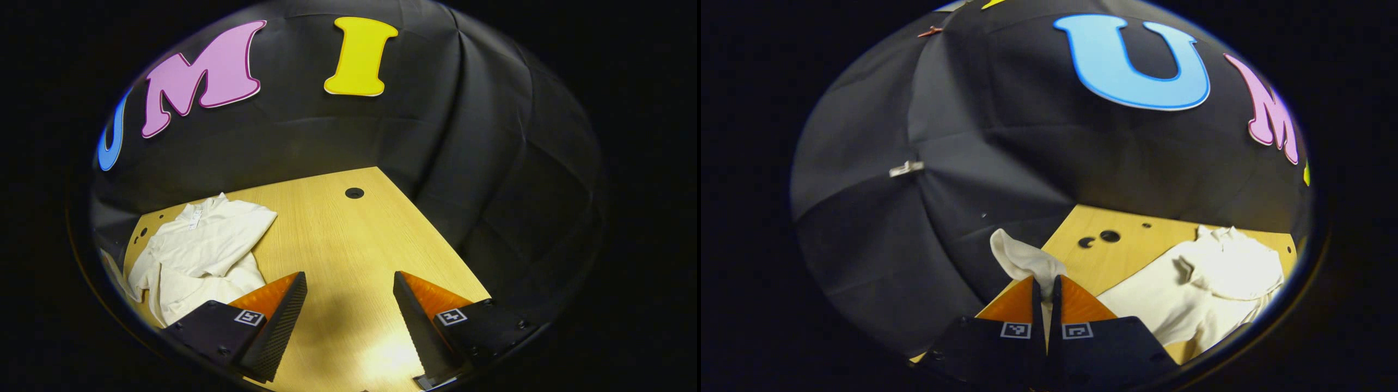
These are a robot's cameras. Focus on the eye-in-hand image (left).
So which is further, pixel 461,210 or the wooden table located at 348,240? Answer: pixel 461,210
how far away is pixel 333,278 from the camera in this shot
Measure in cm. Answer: 28.1
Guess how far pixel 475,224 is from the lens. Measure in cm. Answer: 56.4
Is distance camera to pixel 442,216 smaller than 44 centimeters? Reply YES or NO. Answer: NO
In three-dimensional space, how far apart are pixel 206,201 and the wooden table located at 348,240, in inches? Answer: 19.2
